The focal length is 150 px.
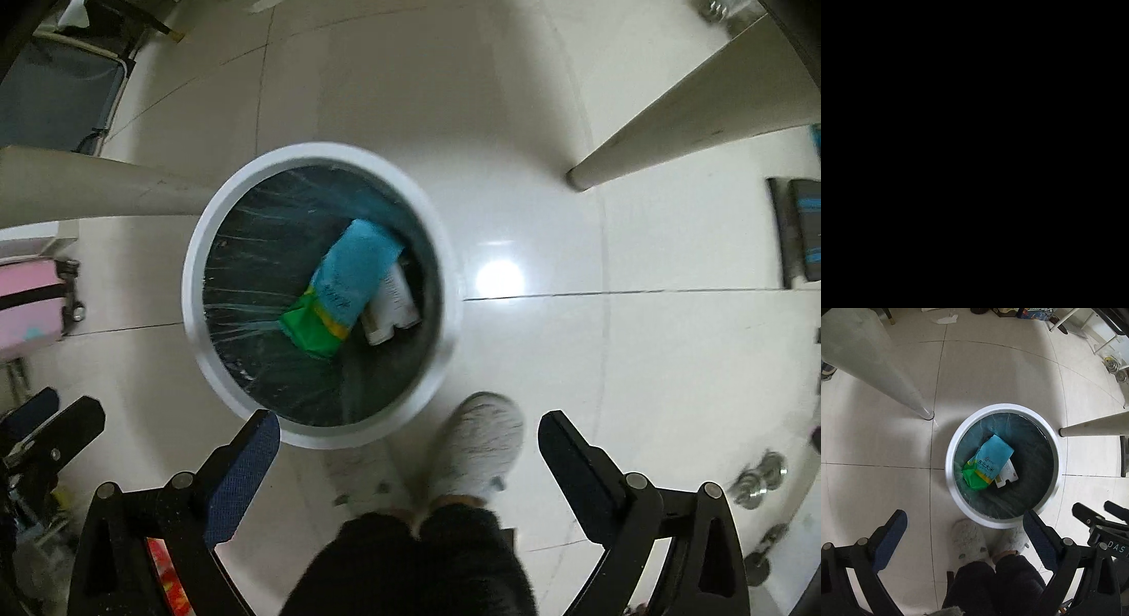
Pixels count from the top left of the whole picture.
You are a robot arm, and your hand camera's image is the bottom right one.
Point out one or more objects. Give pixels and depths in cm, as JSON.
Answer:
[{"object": "round white trash bin", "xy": [951, 479], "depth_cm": 28.5}, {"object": "white medicine box", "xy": [1007, 474], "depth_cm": 44.3}]

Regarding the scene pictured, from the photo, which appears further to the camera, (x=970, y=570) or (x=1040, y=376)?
(x=1040, y=376)

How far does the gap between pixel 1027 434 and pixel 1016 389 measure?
317 mm

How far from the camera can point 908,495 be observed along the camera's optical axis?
1.710 feet

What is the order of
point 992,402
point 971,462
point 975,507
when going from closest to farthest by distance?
point 975,507 → point 971,462 → point 992,402

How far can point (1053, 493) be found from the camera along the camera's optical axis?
27.8 cm

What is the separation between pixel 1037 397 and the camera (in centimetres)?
56.2

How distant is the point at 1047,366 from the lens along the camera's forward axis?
56.1 cm

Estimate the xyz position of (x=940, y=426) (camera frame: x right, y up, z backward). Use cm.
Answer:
(-12.7, 13.3, -52.1)

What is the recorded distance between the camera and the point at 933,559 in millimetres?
554

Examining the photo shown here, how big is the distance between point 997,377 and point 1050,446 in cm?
41.2

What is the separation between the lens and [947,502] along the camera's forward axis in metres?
0.543

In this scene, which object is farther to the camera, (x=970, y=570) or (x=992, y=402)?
(x=992, y=402)

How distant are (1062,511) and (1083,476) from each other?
0.712 feet

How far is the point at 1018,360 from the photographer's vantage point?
1.778 feet

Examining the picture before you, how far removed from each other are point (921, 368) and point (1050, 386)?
59.3 centimetres

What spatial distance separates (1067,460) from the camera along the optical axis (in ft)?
1.959

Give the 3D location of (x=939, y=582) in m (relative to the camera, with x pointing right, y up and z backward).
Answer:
(-0.174, -0.644, -0.565)
